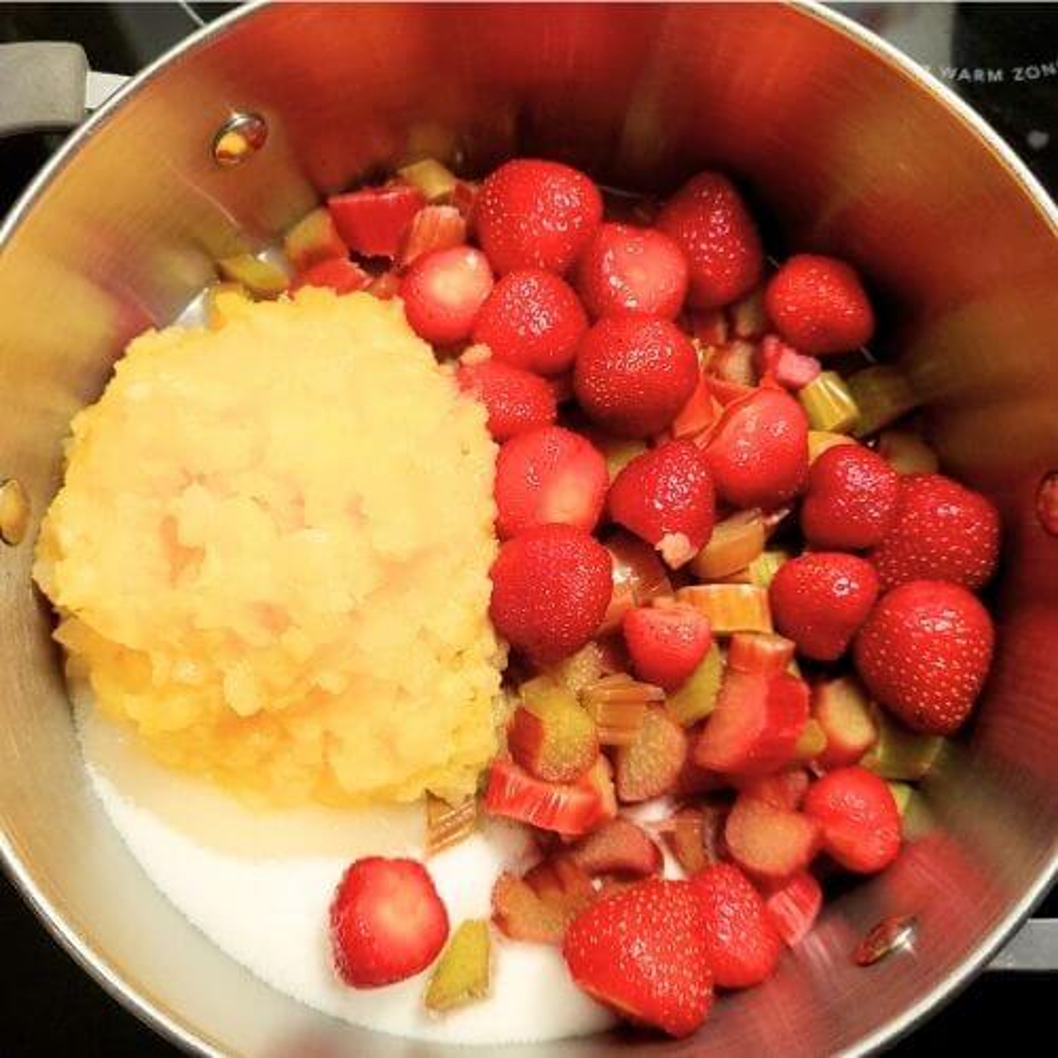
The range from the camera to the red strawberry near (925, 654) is 55.2 cm.
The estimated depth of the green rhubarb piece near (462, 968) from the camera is 54.4 cm.
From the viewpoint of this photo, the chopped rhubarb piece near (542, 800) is 54.5 cm away.
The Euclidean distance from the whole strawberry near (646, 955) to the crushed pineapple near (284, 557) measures 12.9 cm.
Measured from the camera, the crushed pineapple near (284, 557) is 53.3 cm away.
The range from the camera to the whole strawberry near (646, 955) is 52.6 cm.
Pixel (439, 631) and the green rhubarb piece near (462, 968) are 8.3 cm apart.
